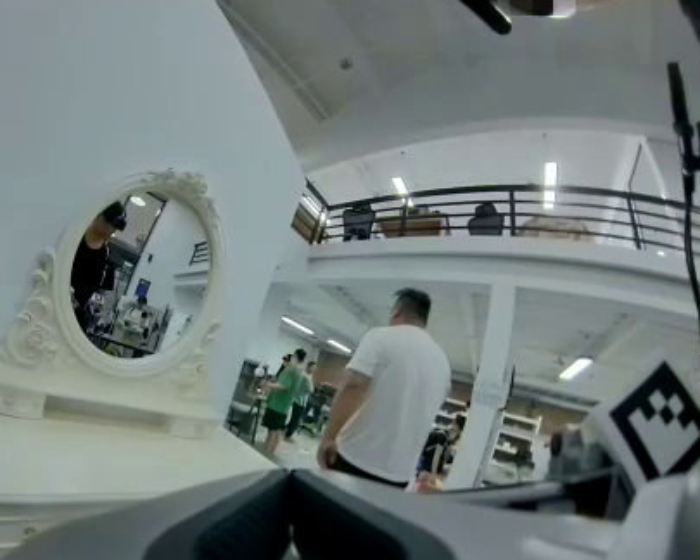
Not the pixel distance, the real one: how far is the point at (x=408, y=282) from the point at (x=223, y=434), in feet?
Around 8.3 feet
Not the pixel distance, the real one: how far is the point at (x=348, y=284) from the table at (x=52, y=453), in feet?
Around 10.7 feet
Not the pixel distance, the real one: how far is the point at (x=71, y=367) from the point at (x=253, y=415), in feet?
Around 9.3 feet
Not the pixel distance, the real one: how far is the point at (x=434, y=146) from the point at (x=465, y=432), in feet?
Around 13.3 feet
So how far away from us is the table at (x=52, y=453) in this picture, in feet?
Around 0.7 feet
